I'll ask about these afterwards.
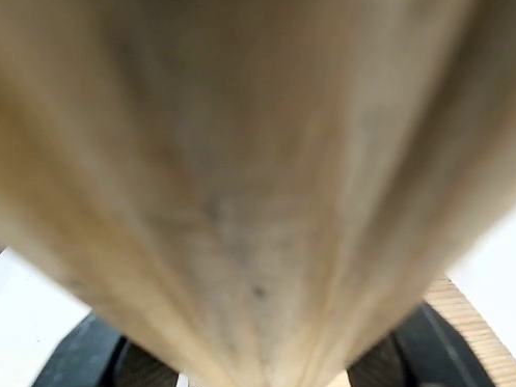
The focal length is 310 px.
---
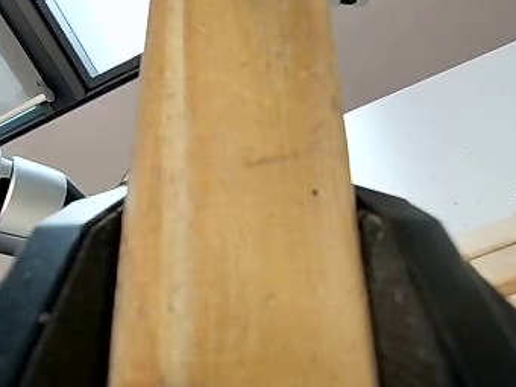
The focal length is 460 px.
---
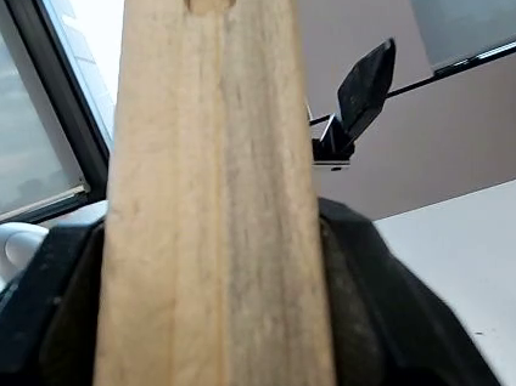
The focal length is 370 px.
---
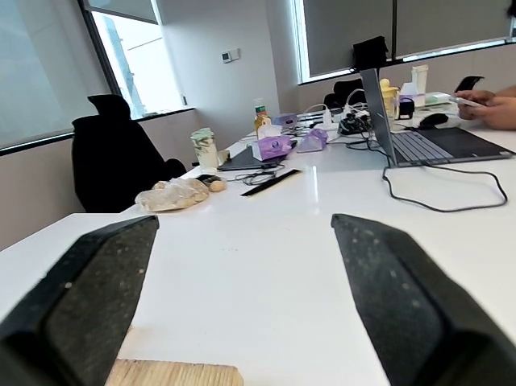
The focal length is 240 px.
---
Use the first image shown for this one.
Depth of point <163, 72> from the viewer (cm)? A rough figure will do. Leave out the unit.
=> 4
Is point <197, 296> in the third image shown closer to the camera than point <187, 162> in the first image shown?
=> no
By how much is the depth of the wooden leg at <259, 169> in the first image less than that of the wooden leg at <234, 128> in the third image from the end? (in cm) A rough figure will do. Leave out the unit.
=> 3
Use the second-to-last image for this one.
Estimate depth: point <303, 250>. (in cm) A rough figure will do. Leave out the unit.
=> 7
